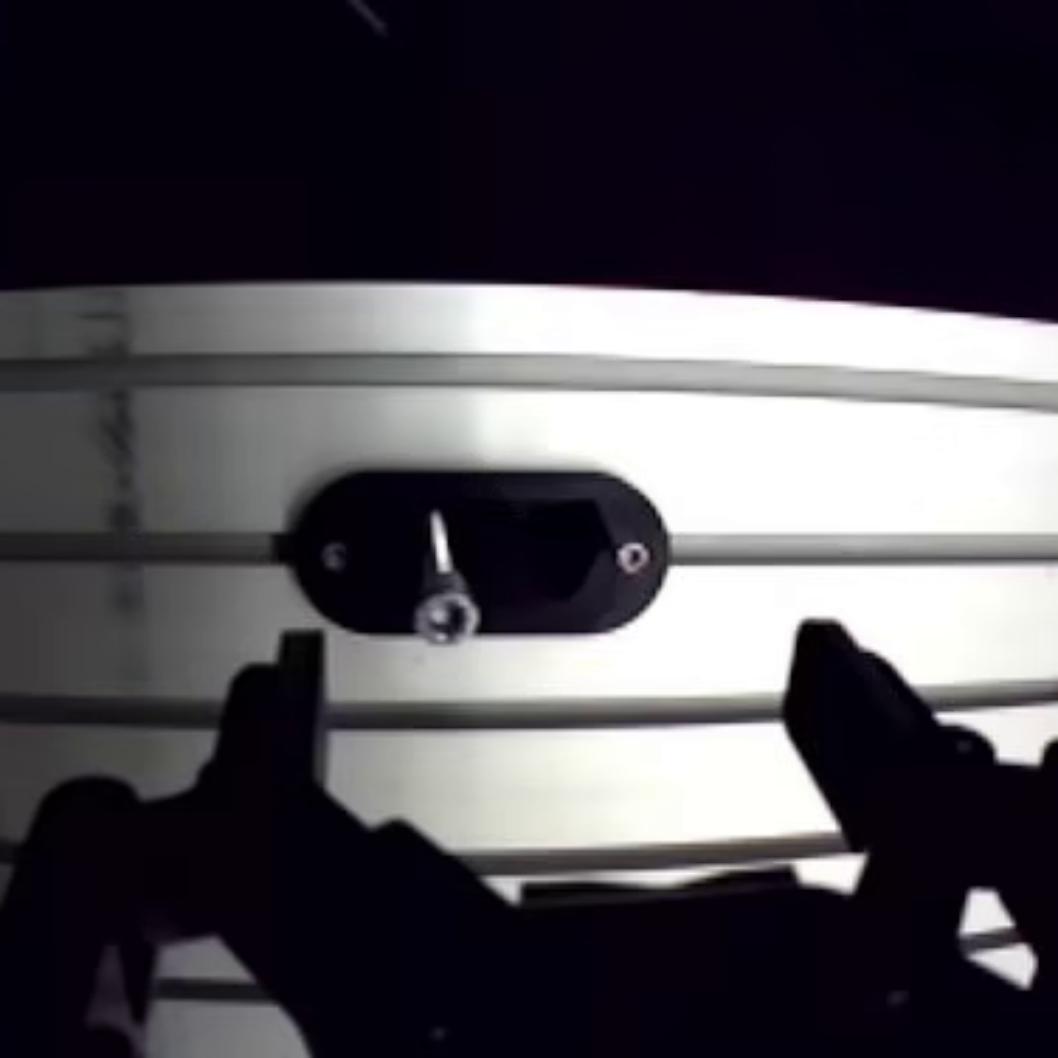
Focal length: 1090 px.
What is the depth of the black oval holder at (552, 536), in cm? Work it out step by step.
Actual size ≈ 10.9 cm
Edge pixels: (279, 552), (670, 557)
Apparent size = √((670 - 279)² + (557 - 552)²) = 391 px
Distance = focal length × actual size / apparent size = 1090 × 10.9 / 391 = 30.4 cm
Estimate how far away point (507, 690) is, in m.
0.312
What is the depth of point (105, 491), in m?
0.299
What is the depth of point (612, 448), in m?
0.298
